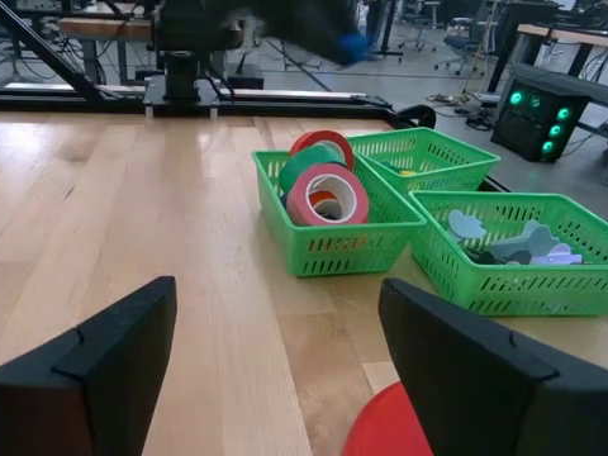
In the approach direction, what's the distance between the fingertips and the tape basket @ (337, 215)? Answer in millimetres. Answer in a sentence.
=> To be level with the tape basket @ (337, 215), the gripper must still advance 233 mm.
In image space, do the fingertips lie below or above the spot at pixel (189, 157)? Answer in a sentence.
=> In the picture, the fingertips are below the spot at pixel (189, 157).
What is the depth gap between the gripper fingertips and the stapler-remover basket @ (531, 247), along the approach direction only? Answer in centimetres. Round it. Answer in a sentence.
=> Counting only the direction the gripper points, the stapler-remover basket @ (531, 247) is ahead of the jaw tips by 22 cm.
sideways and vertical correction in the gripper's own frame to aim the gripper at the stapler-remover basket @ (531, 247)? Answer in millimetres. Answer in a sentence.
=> The in-plane displacement from the gripper axis to the stapler-remover basket @ (531, 247) amounts to 229 mm right and 79 mm down.
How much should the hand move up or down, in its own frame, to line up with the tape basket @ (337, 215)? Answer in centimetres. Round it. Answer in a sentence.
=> For the arm to point straight at the tape basket @ (337, 215), its up/down shift in the tool frame is 6 cm down.
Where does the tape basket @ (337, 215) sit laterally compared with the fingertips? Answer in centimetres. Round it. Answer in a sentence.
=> In the left-right direction, the tape basket @ (337, 215) is displaced from the claw by 7 cm right.
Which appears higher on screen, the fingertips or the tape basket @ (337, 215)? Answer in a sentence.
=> In the photo, the tape basket @ (337, 215) appears higher than the fingertips.
